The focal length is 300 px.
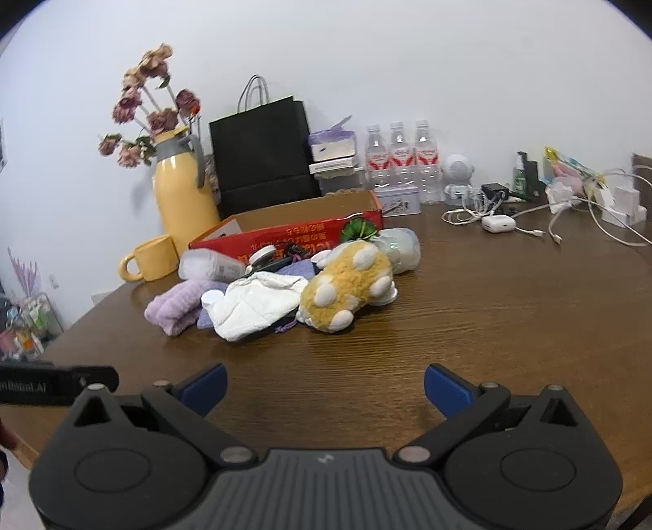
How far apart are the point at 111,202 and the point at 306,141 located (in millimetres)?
820

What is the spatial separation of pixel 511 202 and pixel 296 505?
2.667ft

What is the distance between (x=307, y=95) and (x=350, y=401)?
2.502 ft

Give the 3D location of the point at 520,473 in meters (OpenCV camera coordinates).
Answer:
(0.038, 0.036, 0.043)

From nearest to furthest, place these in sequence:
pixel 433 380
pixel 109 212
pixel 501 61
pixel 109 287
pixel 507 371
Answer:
pixel 433 380 < pixel 507 371 < pixel 501 61 < pixel 109 212 < pixel 109 287

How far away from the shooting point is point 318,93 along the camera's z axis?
673 mm

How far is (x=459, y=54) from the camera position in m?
0.553

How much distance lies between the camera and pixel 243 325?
0.985 ft

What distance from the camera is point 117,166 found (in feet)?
2.777

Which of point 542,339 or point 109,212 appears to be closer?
point 542,339

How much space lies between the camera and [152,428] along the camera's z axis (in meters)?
0.077

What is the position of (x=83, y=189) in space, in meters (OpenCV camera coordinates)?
(-1.023, -0.431, 0.906)

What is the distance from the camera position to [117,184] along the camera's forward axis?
0.878m

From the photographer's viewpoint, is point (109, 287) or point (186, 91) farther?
point (109, 287)

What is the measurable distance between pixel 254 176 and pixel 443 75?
1.847 ft

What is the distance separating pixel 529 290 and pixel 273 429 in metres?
0.302

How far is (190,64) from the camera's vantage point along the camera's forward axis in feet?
2.150

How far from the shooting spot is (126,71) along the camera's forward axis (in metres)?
0.484

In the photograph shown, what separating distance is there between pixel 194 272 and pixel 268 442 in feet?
0.895

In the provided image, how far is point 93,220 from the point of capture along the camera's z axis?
3.165 ft

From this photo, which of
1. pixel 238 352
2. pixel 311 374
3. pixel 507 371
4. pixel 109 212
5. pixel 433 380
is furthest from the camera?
pixel 109 212

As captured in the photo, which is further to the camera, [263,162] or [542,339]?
[263,162]

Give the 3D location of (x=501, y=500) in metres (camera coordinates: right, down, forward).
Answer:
(0.031, 0.037, 0.038)
